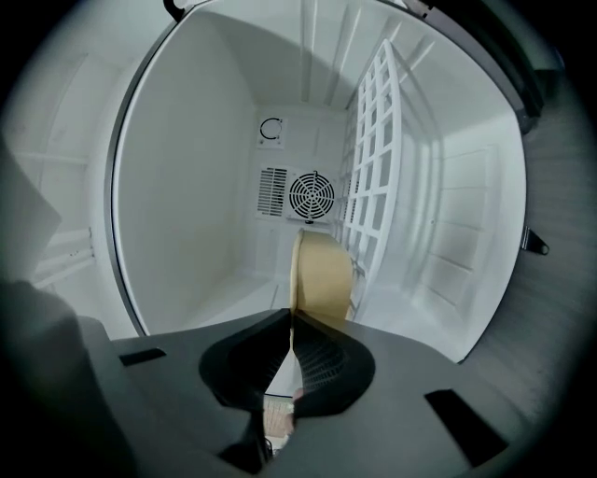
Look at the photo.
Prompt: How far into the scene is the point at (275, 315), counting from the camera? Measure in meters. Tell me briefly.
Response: The camera is 0.096 metres from the point at (275, 315).

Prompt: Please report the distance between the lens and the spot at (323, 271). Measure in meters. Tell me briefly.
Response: I'd say 0.106 metres.

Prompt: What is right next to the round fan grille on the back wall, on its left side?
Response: A rectangular slotted vent

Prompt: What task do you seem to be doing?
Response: Moving a tan object into or out of a white, fridge-like compartment.

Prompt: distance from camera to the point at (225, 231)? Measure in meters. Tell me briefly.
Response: About 0.236 metres.

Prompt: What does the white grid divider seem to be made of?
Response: Plastic

